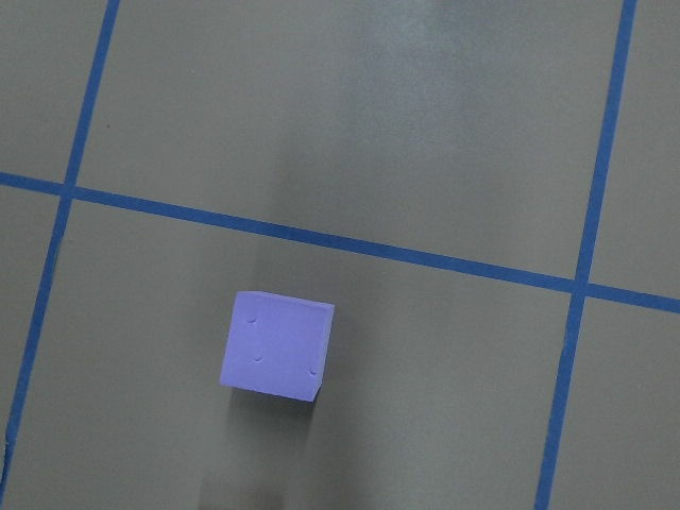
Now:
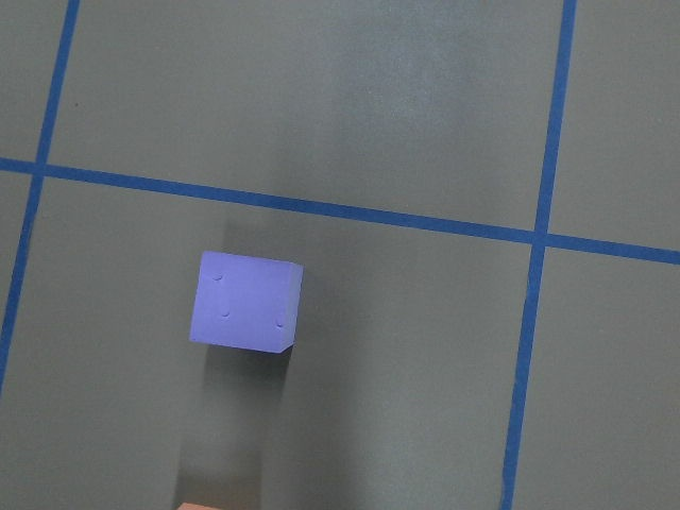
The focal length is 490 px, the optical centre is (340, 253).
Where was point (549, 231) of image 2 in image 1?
[590, 280]
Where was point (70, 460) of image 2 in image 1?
[88, 492]
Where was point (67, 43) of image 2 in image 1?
[101, 62]
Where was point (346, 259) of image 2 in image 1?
[379, 300]
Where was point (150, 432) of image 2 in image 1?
[170, 468]
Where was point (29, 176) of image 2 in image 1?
[56, 198]
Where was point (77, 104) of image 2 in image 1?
[108, 126]
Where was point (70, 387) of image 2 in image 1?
[91, 417]
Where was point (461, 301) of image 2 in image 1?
[496, 348]
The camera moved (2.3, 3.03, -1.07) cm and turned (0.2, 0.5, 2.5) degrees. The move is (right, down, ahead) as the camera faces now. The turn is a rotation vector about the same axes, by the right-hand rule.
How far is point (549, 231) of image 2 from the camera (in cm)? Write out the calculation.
Same point in image 1: (590, 280)
Lens distortion: small
Without the rotation = (590, 280) rotated by (-0.2, -0.5, -2.5) degrees = (586, 271)
Parallax in y = 271 − 231 = 40 px
Pixels from centre = 271 − 253 = 18 px
Depth = (focal length × move down − pixels from centre × move ahead) / parallax = (490 × 3.03 − 18 × (-1.07)) / 40 = (1484.7 − (-19.26)) / 40 = 1503.96 / 40 = 37.6 cm
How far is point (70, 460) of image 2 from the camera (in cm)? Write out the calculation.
Same point in image 1: (88, 492)
Lens distortion: small
Without the rotation = (88, 492) rotated by (-0.2, -0.5, -2.5) degrees = (93, 506)
Parallax in y = 506 − 460 = 46 px
Pixels from centre = 506 − 253 = 253 px
Depth = (focal length × move down − pixels from centre × move ahead) / parallax = (490 × 3.03 − 253 × (-1.07)) / 46 = (1484.7 − (-270.71)) / 46 = 1755.41 / 46 = 38.2 cm
